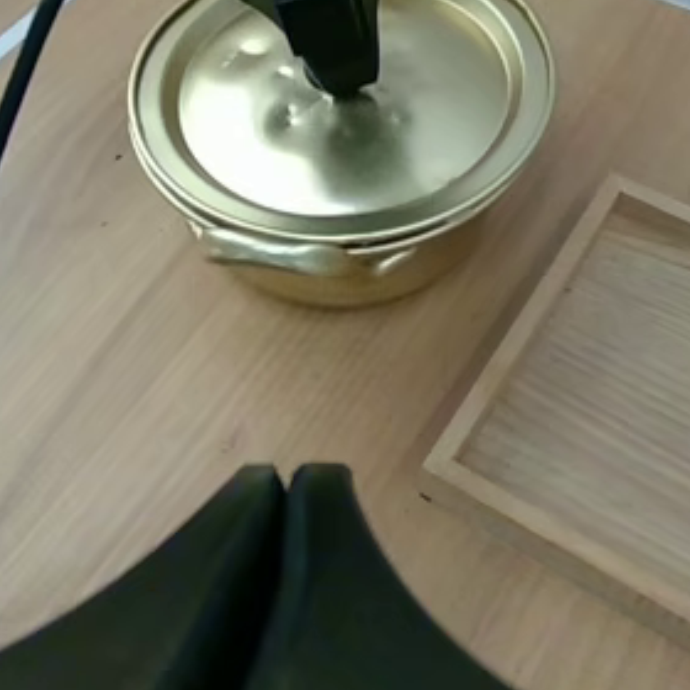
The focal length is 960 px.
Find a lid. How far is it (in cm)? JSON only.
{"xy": [240, 139], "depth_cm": 36.7}
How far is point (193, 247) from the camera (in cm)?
42.5
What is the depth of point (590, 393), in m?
0.370
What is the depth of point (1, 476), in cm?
36.2
